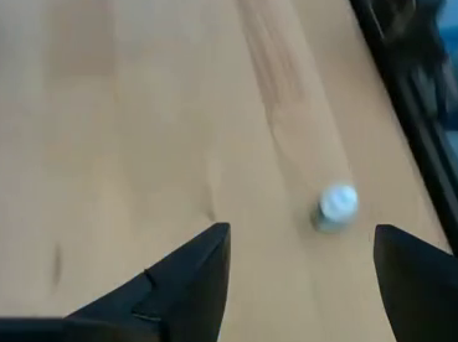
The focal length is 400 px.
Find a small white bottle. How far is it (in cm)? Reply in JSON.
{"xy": [336, 210], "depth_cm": 22.1}
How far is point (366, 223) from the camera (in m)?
0.259
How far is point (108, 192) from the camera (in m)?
0.244
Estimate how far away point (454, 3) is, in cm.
151.9
